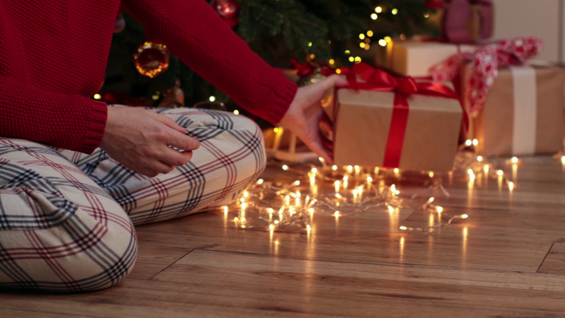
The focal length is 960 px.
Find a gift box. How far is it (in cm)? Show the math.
Location: (396, 123)
Endpoints: (334, 114), (458, 131)
Size in pixels = √((458 - 334)² + (131 - 114)²) = 125 px
Physical size ≈ 22.2 cm
Depth = focal length · physical size / size in pixels = 960 · 22.2 / 125 = 170.5 cm
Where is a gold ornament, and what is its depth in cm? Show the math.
Location: (151, 58)
Endpoints: (134, 64), (169, 54)
Size in pixels = √((169 - 134)² + (64 - 54)²) = 36 px
Physical size ≈ 7.0 cm
Depth = focal length · physical size / size in pixels = 960 · 7.0 / 36 = 186.7 cm
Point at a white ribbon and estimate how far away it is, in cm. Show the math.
Location: (525, 110)
Endpoints: (524, 153), (525, 66)
Size in pixels = √((525 - 524)² + (153 - 66)²) = 87 px
Physical size ≈ 18.7 cm
Depth = focal length · physical size / size in pixels = 960 · 18.7 / 87 = 206.3 cm
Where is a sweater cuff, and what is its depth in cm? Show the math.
Location: (95, 126)
Endpoints: (88, 153), (102, 102)
Size in pixels = √((102 - 88)² + (153 - 102)²) = 53 px
Physical size ≈ 7.5 cm
Depth = focal length · physical size / size in pixels = 960 · 7.5 / 53 = 135.8 cm
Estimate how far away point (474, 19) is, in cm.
235.5
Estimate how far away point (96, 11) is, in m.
1.497
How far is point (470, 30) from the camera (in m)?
2.372
